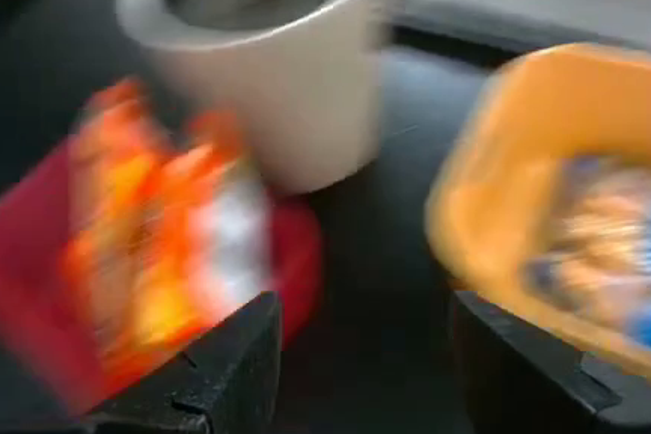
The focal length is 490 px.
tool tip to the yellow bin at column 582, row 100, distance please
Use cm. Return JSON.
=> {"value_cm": 22.3}
